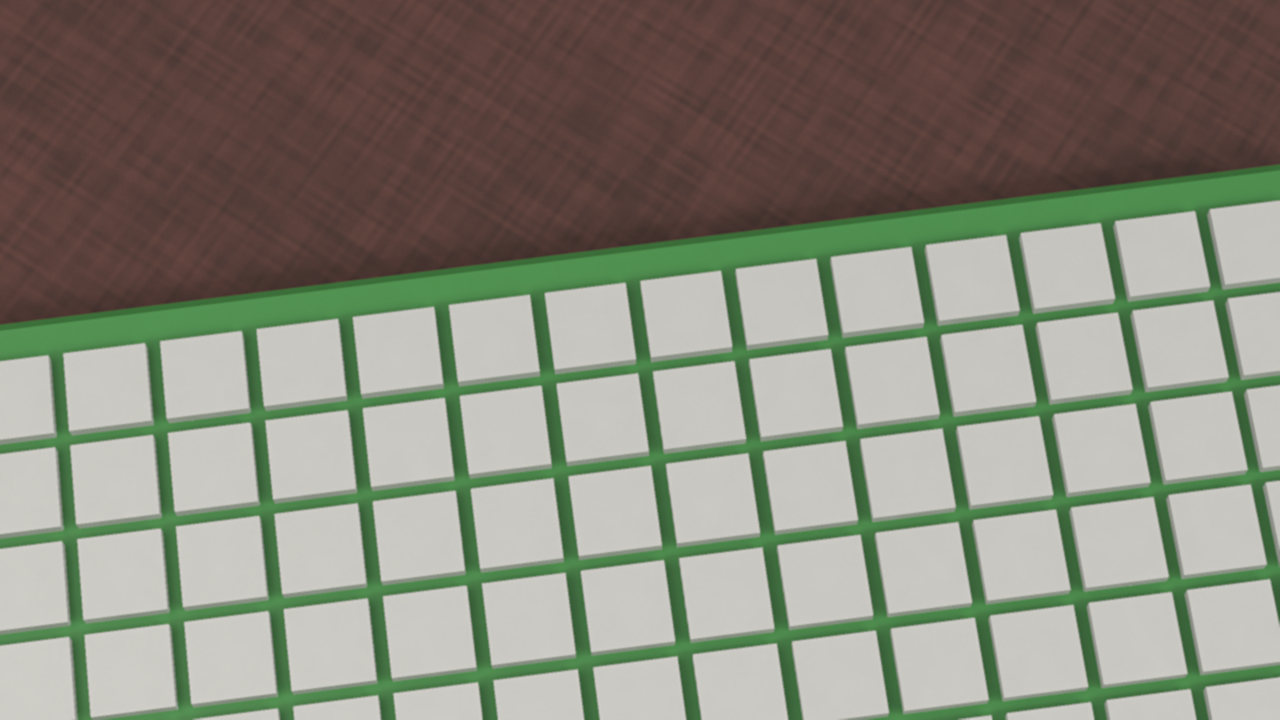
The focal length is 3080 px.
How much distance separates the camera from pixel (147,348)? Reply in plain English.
Approximately 607 mm.
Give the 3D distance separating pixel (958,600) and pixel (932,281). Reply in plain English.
About 65 mm.
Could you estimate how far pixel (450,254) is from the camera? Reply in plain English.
I'd say 631 mm.
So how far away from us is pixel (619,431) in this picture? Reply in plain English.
Depth: 598 mm.
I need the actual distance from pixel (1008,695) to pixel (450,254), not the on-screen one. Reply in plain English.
146 mm or so.
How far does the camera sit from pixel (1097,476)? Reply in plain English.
595 mm.
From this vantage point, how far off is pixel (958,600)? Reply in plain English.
587 mm, roughly.
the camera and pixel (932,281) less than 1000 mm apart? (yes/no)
Yes.
